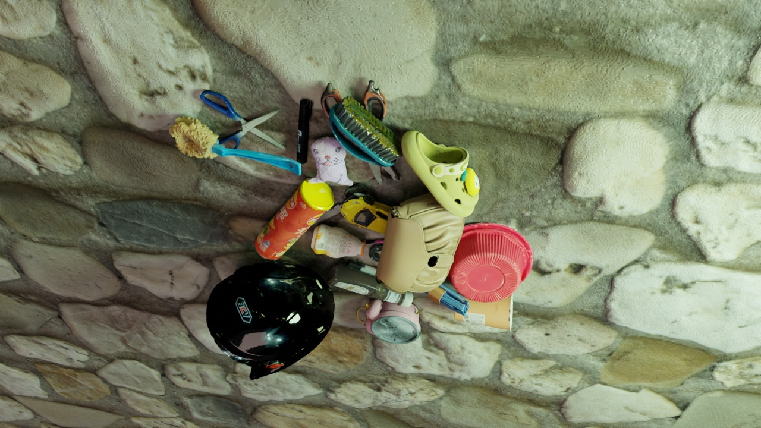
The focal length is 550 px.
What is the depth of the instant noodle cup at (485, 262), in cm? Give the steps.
Edges: (451, 265), (532, 265)
Actual span across the view: about 16.1 cm
Span in pixels = 532 - 451 = 81 px
Depth = focal length * actual span / span in pixels = 550 * 16.1 / 81 = 109.3 cm
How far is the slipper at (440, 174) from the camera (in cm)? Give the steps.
Edges: (408, 130), (471, 213)
Actual span across the view: about 17.7 cm
Span in pixels = sqrt((471 - 408)^2 + (213 - 130)^2) = 104 px
Depth = focal length * actual span / span in pixels = 550 * 17.7 / 104 = 93.6 cm
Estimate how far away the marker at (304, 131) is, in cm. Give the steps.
Edges: (306, 99), (302, 164)
Actual span across the view: about 11.5 cm
Span in pixels = sqrt((306 - 302)^2 + (164 - 99)^2) = 65 px
Depth = focal length * actual span / span in pixels = 550 * 11.5 / 65 = 97.3 cm
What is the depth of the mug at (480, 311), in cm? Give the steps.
Edges: (454, 313), (513, 313)
Actual span across the view: about 12.9 cm
Span in pixels = 513 - 454 = 59 px
Depth = focal length * actual span / span in pixels = 550 * 12.9 / 59 = 120.3 cm
